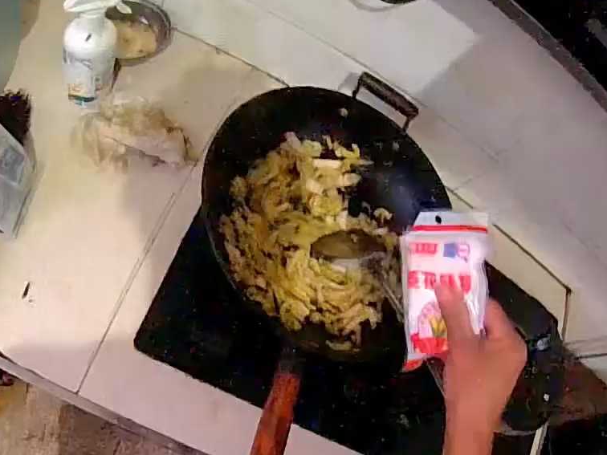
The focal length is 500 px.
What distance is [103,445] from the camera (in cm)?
118.4

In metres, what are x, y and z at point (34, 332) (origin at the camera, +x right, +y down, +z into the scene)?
(-0.338, 0.122, 0.547)

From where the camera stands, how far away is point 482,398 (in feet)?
1.205

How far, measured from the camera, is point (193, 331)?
0.579 meters

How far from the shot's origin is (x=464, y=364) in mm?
380

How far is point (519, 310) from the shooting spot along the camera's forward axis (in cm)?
105.4

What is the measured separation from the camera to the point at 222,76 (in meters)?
0.781

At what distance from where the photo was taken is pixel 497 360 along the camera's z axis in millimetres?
377

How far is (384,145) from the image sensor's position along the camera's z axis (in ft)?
2.337

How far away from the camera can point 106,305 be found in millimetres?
597
